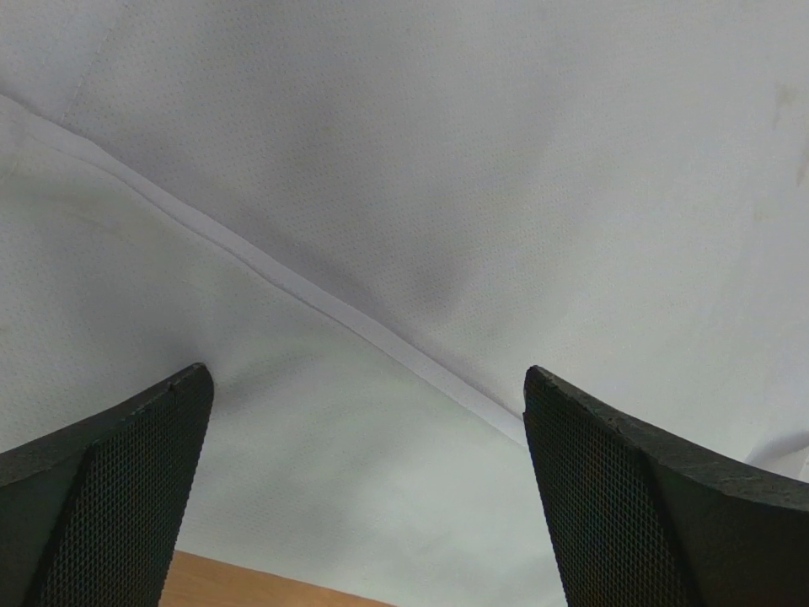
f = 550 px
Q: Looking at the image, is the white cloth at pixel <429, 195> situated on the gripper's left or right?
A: right
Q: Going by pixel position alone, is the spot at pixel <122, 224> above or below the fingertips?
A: above
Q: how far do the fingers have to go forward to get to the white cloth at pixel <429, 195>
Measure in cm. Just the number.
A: 4.6
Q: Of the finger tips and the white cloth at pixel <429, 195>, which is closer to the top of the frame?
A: the white cloth at pixel <429, 195>
